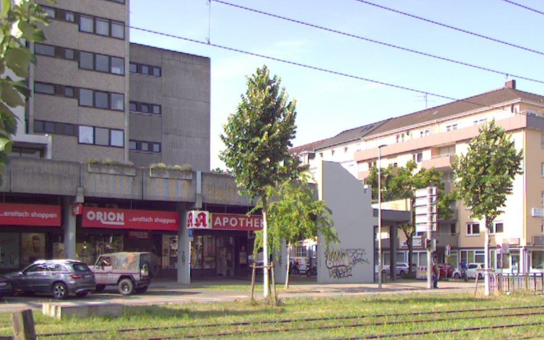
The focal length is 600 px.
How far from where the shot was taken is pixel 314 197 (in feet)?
112

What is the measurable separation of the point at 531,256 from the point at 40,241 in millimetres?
49239

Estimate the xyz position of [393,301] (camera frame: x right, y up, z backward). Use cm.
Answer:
(364, -378, -1792)

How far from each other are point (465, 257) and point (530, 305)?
145ft

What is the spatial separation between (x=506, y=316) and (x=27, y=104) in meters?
39.1

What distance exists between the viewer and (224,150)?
61.2 feet

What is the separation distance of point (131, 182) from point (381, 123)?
52485 mm

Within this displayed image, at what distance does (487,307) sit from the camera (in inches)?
660

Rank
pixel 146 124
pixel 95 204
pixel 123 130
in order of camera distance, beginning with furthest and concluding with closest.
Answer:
pixel 146 124 > pixel 123 130 > pixel 95 204

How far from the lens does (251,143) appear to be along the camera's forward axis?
17.6 m

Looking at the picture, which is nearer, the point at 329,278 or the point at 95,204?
the point at 95,204

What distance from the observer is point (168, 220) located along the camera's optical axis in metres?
37.0

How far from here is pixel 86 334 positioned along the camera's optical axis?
1012cm

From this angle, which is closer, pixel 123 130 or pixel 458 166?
pixel 458 166

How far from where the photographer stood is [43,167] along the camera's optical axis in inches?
1253

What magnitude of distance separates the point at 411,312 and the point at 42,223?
29.7 metres

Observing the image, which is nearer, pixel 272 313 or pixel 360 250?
pixel 272 313

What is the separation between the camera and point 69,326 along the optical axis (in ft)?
36.5

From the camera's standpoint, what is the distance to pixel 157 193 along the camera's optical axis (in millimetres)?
35228

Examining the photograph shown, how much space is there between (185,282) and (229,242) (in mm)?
12470

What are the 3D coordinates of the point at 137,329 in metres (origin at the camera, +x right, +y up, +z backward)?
(-2.47, -2.79, -10.71)

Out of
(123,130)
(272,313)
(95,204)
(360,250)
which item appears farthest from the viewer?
(123,130)

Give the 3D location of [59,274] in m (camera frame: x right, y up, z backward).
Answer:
(-9.42, -4.40, -26.01)
